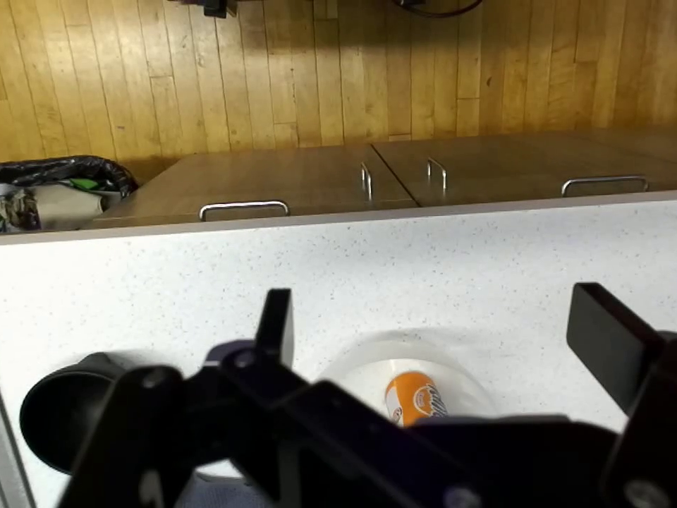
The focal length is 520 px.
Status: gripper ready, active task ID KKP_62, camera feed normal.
What's the 3D distance pixel 274,91 to the can at pixel 411,398? [cm] A rough figure will do. Number only.
Answer: 96
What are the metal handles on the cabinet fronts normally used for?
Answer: Pulling drawers and doors open
From where the camera stands, is pixel 670,384 or pixel 580,267 closer?
Answer: pixel 670,384
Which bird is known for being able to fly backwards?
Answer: The hummingbird
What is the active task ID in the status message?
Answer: The active task ID is KKP_62.
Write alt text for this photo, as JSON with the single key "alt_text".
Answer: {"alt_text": "View from above a speckled white counter, with a black gripper over a pale dish holding a small orange item, and a wooden floor beyond."}
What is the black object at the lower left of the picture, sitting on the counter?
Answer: It is a round, hollow black container that looks like a cup or small bowl.
Camera-to-can at pixel 411,398 range? [cm] A rough figure will do. Number only.
Answer: 53
